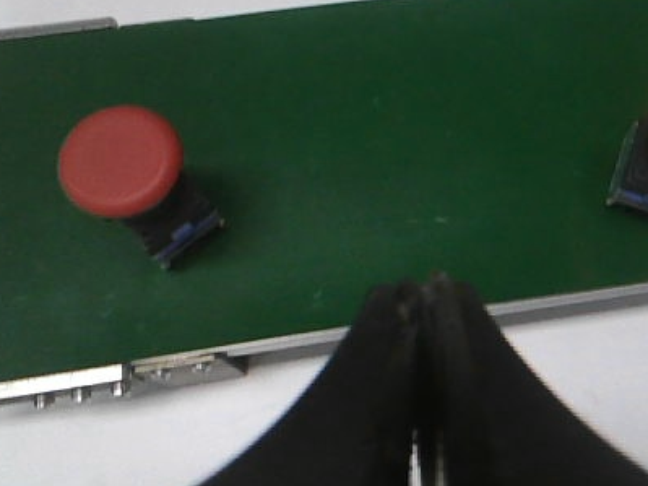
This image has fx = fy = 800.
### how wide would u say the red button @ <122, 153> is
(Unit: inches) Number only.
1.5

